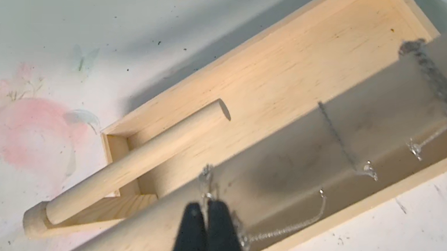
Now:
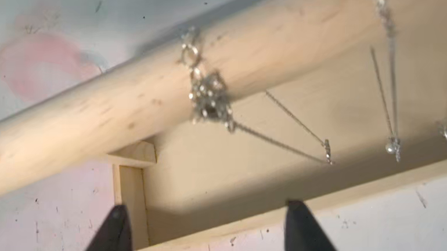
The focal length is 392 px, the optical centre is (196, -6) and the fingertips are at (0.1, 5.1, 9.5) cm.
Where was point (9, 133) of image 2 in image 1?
out of view
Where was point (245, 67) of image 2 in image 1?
[254, 207]
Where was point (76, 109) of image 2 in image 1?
out of view
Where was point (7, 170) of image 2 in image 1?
out of view
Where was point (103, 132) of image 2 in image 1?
out of view
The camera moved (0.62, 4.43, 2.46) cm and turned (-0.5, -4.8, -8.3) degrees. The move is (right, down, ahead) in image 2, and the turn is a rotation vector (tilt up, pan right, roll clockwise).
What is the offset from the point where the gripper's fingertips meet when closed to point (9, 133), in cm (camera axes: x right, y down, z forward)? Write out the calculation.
Match in image 1: out of view, so can't triangulate
Depth by eye ≈ 10.7 cm
Right of the camera ≈ -5.1 cm
Down from the camera ≈ 3.5 cm
Offset = (right, down, depth) - fingertips = (-5.1, 3.5, 10.7) - (0.1, 5.1, 9.5) = (-5.2, -1.6, 1.2) cm
Would the fingertips close on that exact spot? no
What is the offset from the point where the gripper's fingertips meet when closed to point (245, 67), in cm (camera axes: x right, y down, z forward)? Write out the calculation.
Match in image 1: (254, 207)
Lens distortion: small, but non-square pixels can throw off triangulation
Depth by eye ≈ 8.9 cm
Right of the camera ≈ 1.1 cm
Down from the camera ≈ 1.5 cm
Offset = (right, down, depth) - fingertips = (1.1, 1.5, 8.9) - (0.1, 5.1, 9.5) = (1.0, -3.6, -0.6) cm
Would the fingertips close on that exact spot? no
